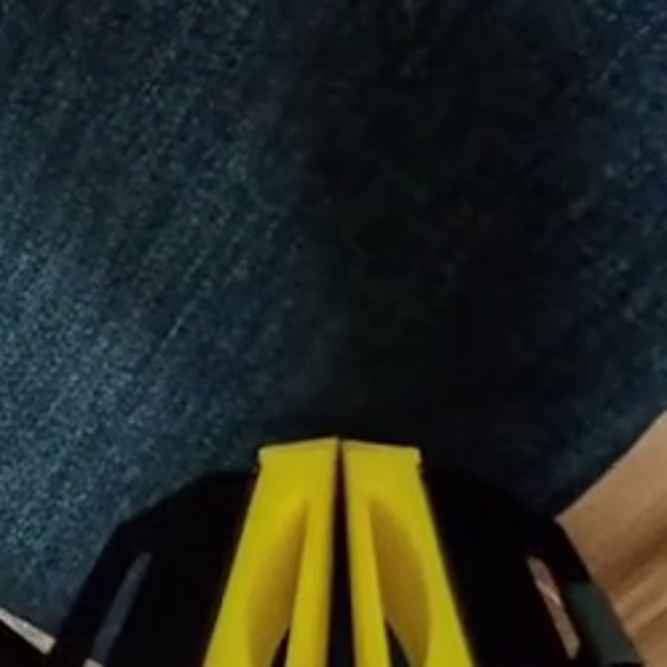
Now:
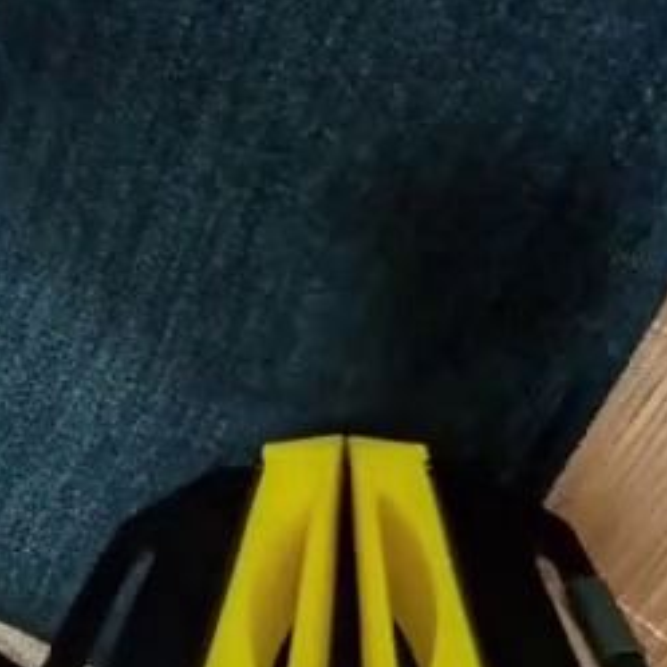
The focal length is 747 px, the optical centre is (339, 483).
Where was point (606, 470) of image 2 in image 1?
[589, 492]
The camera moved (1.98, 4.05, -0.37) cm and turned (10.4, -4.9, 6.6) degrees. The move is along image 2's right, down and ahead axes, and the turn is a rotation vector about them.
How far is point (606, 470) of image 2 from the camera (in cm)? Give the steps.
In image 1: (589, 492)
Lens distortion: too large to triangulate
Depth by eye ≈ 23.9 cm
